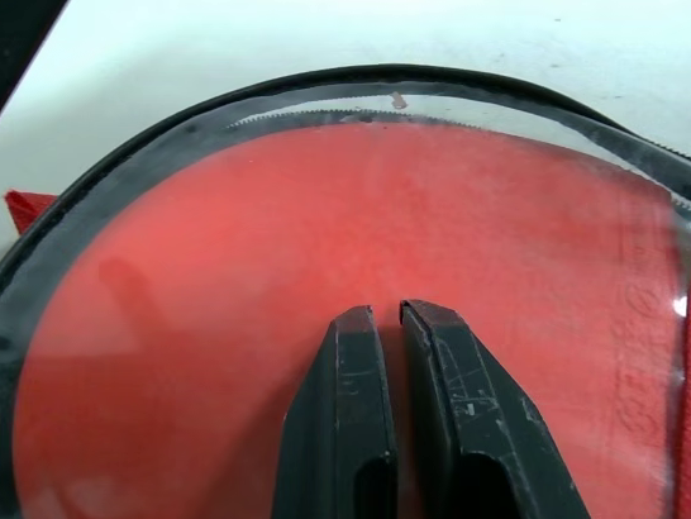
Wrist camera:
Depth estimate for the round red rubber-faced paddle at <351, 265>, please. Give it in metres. about 0.118m
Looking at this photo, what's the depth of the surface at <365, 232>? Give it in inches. about 4.9in
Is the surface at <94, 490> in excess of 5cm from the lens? yes
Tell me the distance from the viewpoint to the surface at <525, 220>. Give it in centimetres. about 12.5cm
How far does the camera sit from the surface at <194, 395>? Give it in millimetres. about 99mm
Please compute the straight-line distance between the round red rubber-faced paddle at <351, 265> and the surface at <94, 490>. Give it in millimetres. about 69mm
